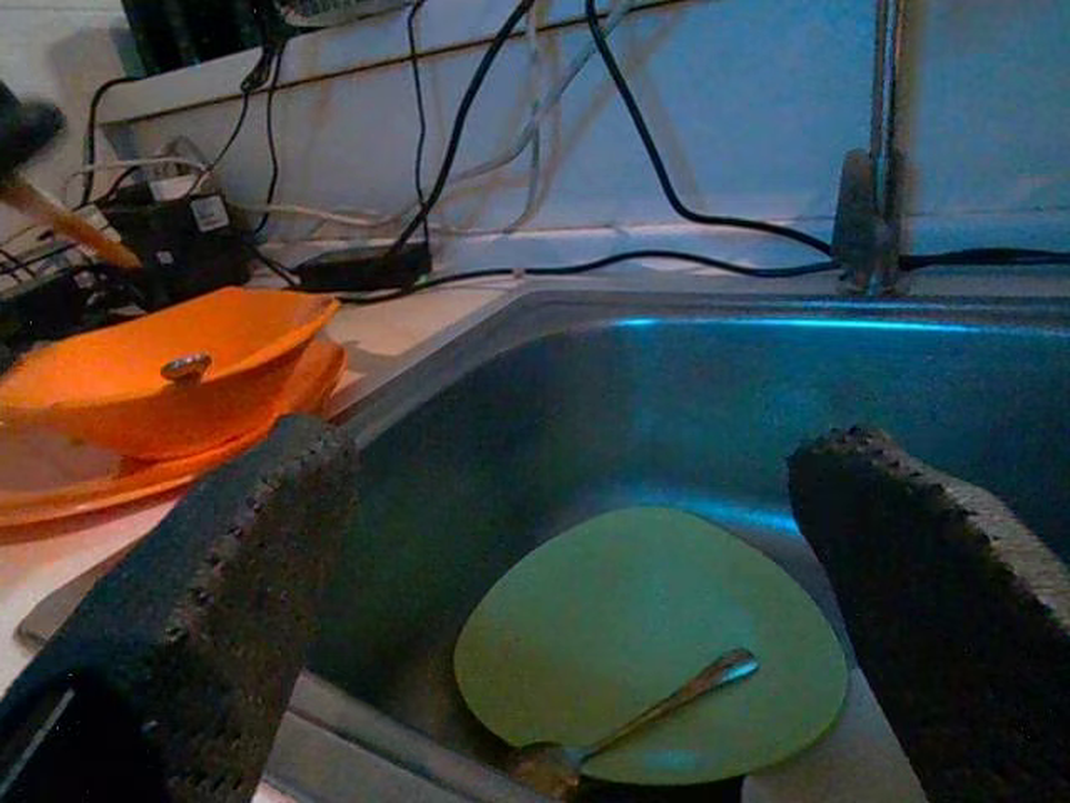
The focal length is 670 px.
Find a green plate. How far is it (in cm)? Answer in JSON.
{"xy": [622, 606], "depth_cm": 44.5}
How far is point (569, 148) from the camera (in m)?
0.557
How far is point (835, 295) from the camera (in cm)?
44.7
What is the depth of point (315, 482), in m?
0.084
